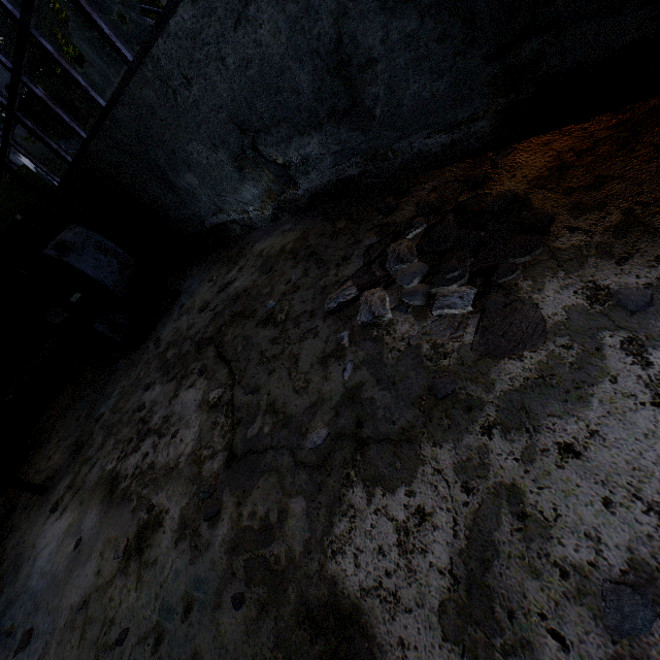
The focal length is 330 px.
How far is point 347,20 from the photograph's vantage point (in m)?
2.92

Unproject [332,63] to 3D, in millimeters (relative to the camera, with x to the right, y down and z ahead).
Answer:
(25, -2636, 3264)

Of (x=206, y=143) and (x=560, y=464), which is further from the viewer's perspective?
(x=206, y=143)

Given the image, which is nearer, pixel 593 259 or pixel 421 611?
pixel 421 611

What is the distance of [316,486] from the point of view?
2.18 meters

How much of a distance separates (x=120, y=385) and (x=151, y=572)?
140 inches

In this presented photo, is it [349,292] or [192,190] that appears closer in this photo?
[349,292]

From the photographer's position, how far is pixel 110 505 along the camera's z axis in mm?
3400

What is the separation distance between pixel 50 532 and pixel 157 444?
170cm

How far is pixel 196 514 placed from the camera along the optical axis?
8.67 ft

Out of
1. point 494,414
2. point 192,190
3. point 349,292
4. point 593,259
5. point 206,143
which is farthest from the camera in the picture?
point 192,190

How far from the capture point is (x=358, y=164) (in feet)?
13.4

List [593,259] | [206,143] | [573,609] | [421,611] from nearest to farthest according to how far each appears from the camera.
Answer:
1. [573,609]
2. [421,611]
3. [593,259]
4. [206,143]

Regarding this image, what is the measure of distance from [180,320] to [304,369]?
3455mm

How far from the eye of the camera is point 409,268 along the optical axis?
108 inches

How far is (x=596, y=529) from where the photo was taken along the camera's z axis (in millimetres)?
1333

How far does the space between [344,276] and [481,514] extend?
2.45 meters

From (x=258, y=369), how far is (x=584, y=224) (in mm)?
2917

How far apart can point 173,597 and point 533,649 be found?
223cm

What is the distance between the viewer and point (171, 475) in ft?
10.2

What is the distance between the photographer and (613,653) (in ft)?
3.72

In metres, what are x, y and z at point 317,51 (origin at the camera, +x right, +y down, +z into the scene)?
(-0.13, -2.73, 3.23)

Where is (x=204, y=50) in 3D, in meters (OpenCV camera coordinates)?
(-1.40, -3.13, 3.69)
